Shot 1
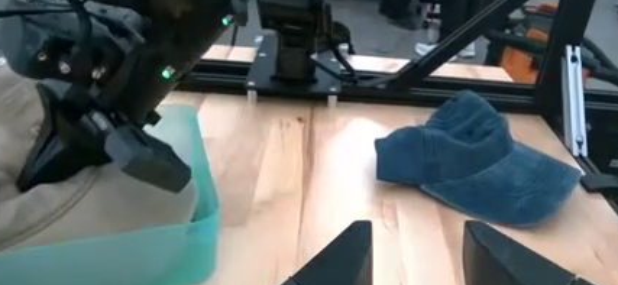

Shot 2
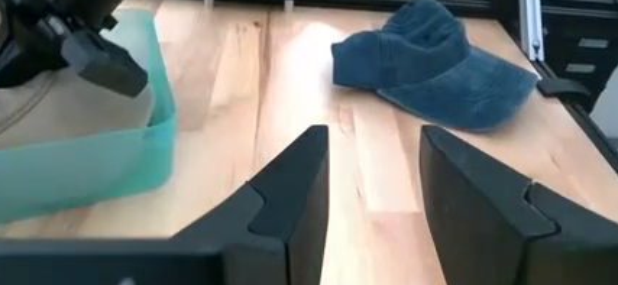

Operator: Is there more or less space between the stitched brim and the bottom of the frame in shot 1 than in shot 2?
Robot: Less.
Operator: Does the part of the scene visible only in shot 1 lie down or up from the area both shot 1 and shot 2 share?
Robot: Up.
